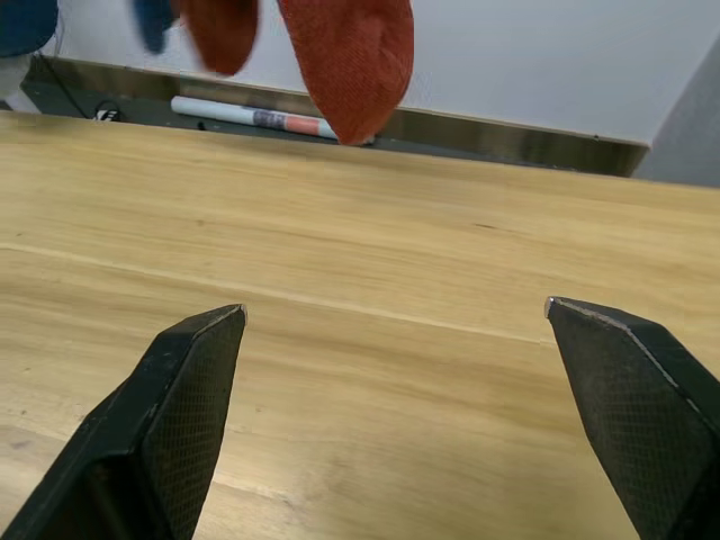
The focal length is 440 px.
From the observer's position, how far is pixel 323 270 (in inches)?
9.55

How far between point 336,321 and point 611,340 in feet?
0.495

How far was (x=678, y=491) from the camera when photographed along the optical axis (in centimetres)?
6.2

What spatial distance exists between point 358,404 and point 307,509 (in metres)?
0.044

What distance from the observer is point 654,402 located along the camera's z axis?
0.066 m

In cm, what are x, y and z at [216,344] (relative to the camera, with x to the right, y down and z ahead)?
(-2.7, 1.4, 8.3)

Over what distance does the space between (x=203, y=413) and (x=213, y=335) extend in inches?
0.54

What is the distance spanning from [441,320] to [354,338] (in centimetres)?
4.3

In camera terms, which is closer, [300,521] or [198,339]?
[198,339]

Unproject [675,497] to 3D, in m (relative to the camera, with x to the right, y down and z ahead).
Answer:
(0.045, 0.033, 0.063)

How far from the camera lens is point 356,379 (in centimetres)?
19.2

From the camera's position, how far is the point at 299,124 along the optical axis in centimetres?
100.2

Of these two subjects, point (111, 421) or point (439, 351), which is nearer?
point (111, 421)

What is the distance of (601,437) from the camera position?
82 millimetres

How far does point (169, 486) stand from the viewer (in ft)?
0.209

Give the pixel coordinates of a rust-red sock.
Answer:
(350, 63)

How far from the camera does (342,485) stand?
16.1 centimetres

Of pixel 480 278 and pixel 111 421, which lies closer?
pixel 111 421
